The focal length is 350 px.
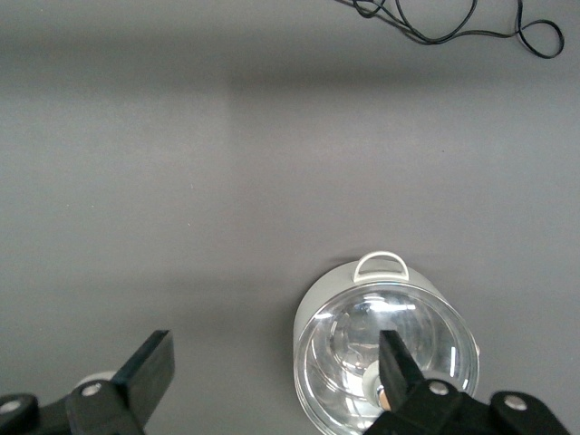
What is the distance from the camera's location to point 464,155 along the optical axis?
0.548 m

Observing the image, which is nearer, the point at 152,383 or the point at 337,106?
the point at 152,383

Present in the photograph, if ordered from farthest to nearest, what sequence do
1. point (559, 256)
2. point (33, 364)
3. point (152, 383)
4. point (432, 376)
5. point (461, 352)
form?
point (33, 364), point (559, 256), point (432, 376), point (461, 352), point (152, 383)

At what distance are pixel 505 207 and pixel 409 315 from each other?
9.20 inches

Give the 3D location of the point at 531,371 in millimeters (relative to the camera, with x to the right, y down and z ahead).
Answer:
(400, 255, 581)

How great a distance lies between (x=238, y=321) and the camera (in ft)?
1.928

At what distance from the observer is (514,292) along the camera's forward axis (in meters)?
0.568

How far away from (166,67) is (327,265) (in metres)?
0.405

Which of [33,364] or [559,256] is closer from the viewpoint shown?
[559,256]

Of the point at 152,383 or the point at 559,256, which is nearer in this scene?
the point at 152,383

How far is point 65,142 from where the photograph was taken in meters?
0.564

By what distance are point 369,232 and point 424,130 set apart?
0.182 meters

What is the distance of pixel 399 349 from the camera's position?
0.131 m

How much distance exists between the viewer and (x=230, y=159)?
0.559m

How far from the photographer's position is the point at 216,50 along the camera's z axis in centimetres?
54.2

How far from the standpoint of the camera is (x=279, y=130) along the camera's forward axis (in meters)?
0.552

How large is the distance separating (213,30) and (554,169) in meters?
0.575

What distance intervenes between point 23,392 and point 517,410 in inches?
31.03

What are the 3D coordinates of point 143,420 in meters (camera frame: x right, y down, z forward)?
(-0.052, 0.071, 0.122)

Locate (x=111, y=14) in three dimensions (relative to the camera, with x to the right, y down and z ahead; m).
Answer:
(-0.283, -0.318, 0.541)

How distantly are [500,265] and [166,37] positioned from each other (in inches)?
25.36

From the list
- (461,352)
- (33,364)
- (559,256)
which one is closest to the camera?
(461,352)

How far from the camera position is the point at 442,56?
533 mm
